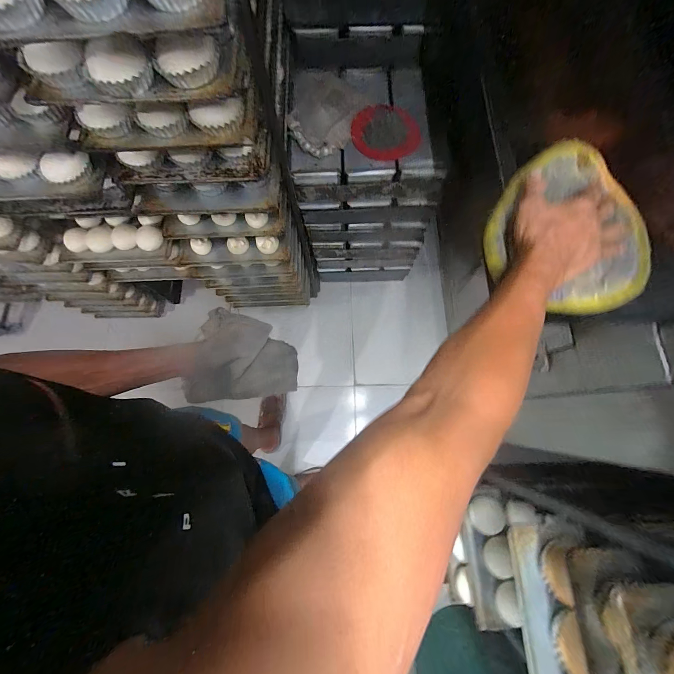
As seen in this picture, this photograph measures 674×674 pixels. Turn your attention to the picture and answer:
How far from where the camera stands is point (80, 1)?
340 millimetres

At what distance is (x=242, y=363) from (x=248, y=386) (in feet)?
0.198

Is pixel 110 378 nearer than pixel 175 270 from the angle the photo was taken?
Yes

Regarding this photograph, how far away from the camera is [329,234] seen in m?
0.984

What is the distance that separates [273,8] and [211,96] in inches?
18.94

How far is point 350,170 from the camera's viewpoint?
0.741 meters

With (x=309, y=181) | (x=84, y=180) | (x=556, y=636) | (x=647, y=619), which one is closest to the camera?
(x=647, y=619)

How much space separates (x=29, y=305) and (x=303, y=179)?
1.235 meters

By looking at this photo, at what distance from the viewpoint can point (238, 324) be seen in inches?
19.89

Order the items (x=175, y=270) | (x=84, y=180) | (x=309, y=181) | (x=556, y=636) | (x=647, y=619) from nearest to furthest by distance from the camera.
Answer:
1. (x=647, y=619)
2. (x=556, y=636)
3. (x=84, y=180)
4. (x=309, y=181)
5. (x=175, y=270)

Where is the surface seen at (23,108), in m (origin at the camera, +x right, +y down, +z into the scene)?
(-0.546, -0.397, 0.498)

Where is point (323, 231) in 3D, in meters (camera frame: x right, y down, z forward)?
(-0.047, -0.357, 0.973)

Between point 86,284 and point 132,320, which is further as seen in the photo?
point 132,320

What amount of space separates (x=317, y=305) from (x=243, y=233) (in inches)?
27.58

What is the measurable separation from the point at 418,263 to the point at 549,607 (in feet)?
3.864

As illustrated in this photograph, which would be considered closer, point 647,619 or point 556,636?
point 647,619

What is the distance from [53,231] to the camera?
84.9cm

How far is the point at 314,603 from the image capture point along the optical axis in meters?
0.107

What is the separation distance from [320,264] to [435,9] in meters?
0.766

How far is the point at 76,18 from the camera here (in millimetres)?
361

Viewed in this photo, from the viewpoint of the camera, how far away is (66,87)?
0.435 m

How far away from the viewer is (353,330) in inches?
55.30

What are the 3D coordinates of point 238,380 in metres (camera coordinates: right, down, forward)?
(-0.188, 0.083, 0.545)
